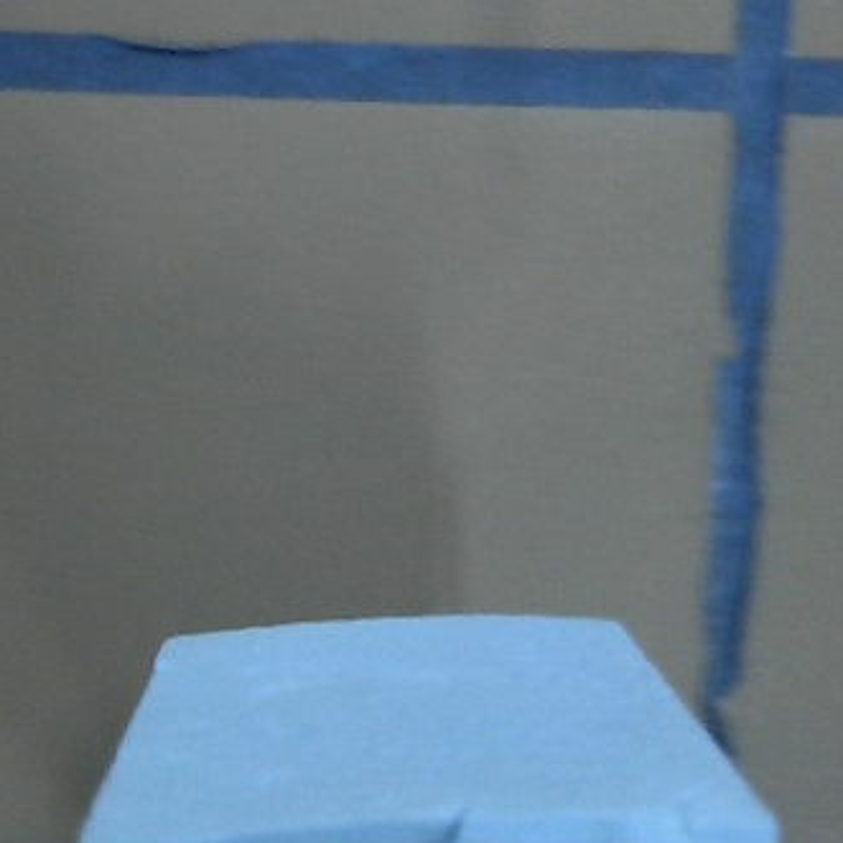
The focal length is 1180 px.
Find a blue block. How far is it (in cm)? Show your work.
Location: (403, 772)
Endpoints: (110, 771), (732, 771)
Size in the image = 732 - 110 = 622 px
Actual size ≈ 7.0 cm
Distance from the camera = focal length * actual size / size in the image = 1180 * 7.0 / 622 = 13.3 cm
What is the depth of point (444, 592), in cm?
20.1
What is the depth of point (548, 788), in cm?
12.9
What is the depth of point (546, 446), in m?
0.20
